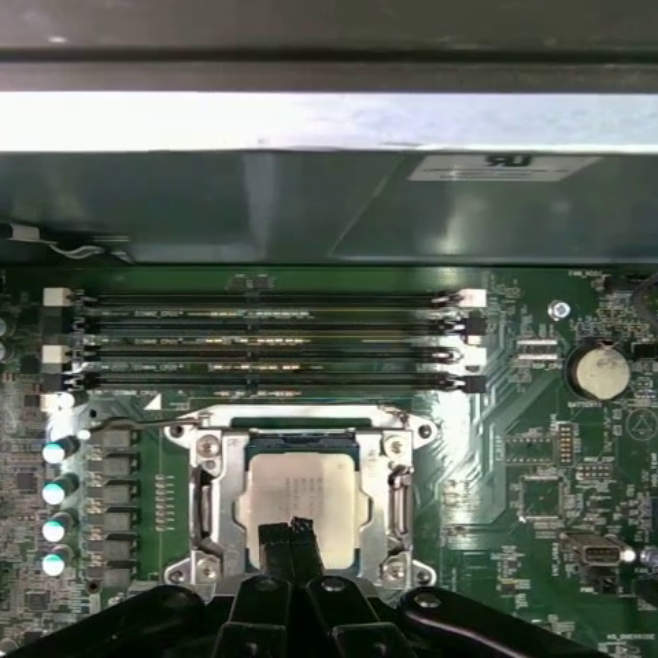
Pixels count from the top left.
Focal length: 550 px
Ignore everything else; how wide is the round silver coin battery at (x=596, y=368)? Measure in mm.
I'd say 21 mm.
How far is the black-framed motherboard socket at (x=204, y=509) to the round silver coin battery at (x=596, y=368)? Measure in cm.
It comes to 15.6 cm.
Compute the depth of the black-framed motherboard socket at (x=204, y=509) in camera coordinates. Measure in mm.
That's 202 mm.
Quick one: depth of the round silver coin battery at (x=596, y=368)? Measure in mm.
Somewhere near 202 mm.
